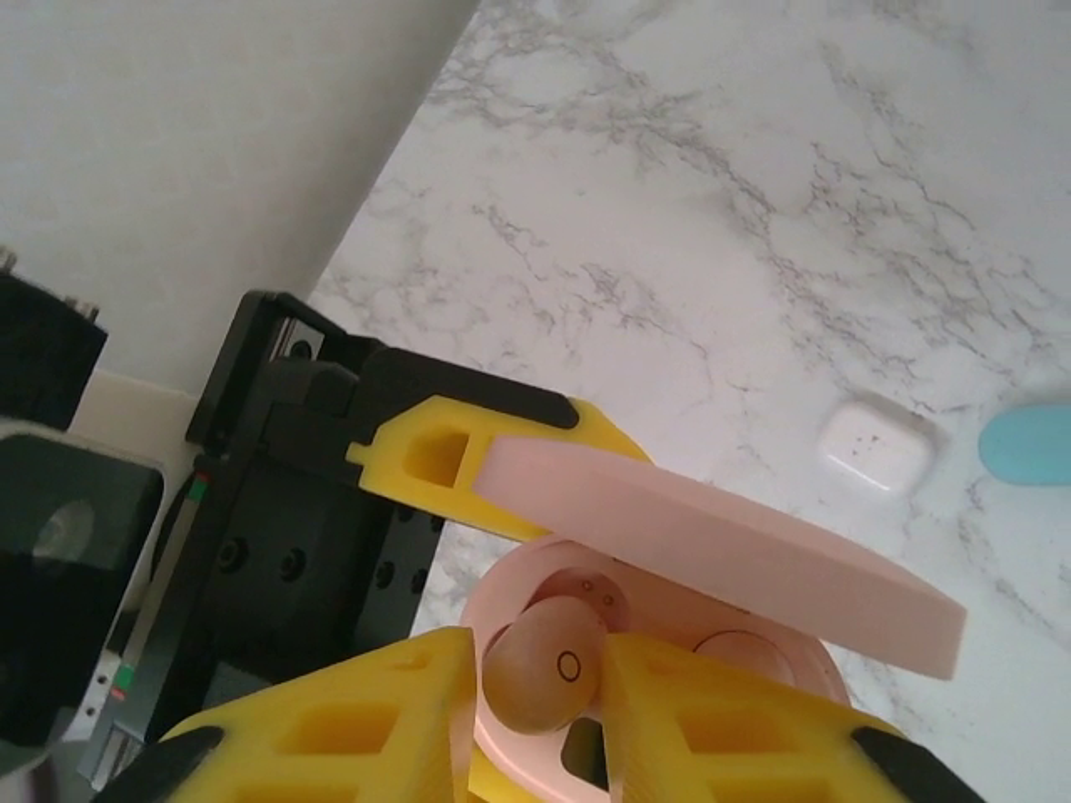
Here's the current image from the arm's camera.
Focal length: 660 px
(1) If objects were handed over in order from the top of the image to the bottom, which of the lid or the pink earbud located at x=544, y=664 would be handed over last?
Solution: the pink earbud
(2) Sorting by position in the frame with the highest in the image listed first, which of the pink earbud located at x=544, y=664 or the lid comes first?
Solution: the lid
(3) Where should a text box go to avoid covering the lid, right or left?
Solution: left
